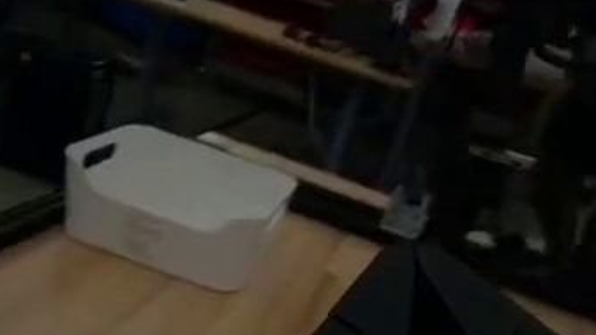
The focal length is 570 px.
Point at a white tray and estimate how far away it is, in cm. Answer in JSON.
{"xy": [177, 200], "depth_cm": 61.3}
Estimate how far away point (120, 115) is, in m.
3.117
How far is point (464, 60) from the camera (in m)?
2.518
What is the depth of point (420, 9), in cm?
263.5
